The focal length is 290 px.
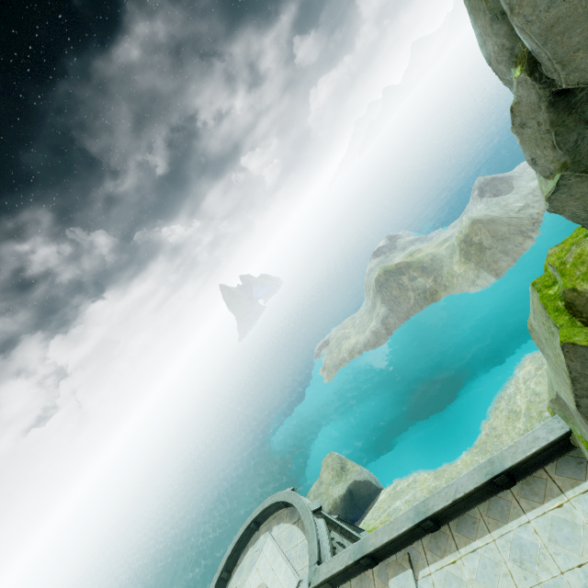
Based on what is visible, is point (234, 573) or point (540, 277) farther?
point (234, 573)

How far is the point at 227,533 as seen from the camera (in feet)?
206

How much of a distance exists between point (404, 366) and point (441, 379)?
5.86m

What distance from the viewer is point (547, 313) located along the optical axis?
25.5 feet

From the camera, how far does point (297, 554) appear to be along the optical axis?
1812 centimetres

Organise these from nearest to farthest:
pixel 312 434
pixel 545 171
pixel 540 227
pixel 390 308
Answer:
pixel 545 171 < pixel 540 227 < pixel 390 308 < pixel 312 434

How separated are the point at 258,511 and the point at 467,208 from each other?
5087 centimetres

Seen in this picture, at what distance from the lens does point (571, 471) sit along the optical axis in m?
10.2

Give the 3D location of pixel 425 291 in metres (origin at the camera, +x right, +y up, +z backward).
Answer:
(19.70, 0.34, -43.94)

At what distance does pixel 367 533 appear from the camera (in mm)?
20141

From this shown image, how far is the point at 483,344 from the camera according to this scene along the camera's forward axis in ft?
113

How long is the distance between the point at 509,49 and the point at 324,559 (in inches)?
853

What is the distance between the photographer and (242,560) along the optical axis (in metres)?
22.3

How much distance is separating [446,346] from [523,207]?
20.4 m

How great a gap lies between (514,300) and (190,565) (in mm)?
95488

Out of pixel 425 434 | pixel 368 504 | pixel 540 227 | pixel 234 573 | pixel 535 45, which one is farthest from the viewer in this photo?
pixel 540 227

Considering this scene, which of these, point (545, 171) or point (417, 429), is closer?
point (545, 171)

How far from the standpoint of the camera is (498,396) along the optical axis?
2562cm

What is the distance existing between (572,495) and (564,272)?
793cm

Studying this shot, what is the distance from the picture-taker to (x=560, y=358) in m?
7.62

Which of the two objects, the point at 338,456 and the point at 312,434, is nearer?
the point at 338,456

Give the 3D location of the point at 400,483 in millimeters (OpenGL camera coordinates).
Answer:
(9999, -17877, -27703)

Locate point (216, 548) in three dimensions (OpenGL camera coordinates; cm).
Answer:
(-1830, -6011, -6931)
